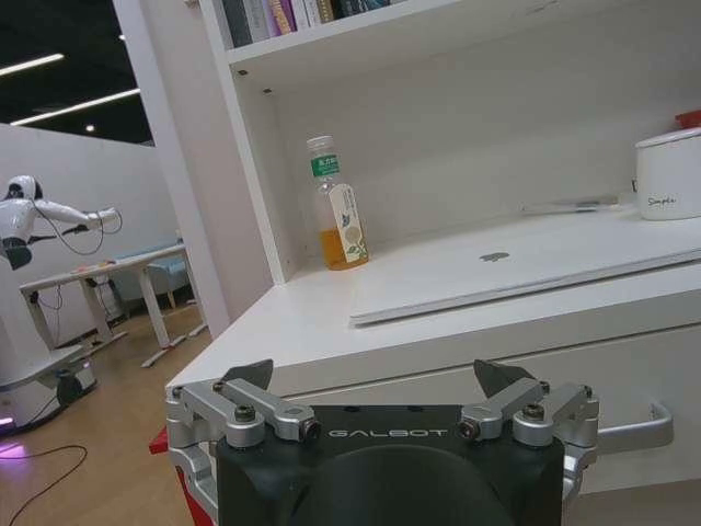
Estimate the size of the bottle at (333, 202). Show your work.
Real span ~ 19.4 cm
Opposite edges: (319, 138), (348, 267)
Span in the image = sqrt((348 - 319)**2 + (267 - 138)**2) = 132 px
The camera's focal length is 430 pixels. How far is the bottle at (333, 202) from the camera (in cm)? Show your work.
Distance = focal length * real span / span in the image = 430 * 19.4 / 132 = 63.2 cm
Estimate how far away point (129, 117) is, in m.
5.583
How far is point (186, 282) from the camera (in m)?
4.752
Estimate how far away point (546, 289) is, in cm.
35.2
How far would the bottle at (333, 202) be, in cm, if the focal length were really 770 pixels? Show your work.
Distance = focal length * real span / span in the image = 770 * 19.4 / 132 = 113.2 cm
